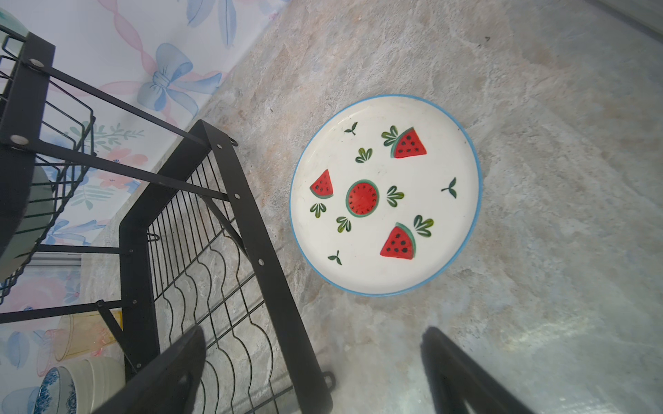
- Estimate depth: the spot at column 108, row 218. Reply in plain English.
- The range from the camera to the spot at column 108, row 218 is 69.6 cm.
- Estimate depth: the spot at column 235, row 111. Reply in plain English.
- The range from the camera to the spot at column 235, row 111 is 44.1 cm.
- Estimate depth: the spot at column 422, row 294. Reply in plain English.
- The range from the camera to the spot at column 422, row 294 is 22.5 cm.
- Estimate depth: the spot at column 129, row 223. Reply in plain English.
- The range from the camera to the spot at column 129, row 223 is 47.8 cm.
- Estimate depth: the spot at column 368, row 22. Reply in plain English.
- The range from the camera to the spot at column 368, row 22 is 31.8 cm.
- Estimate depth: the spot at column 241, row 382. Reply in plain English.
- The range from the camera to the spot at column 241, row 382 is 31.7 cm.
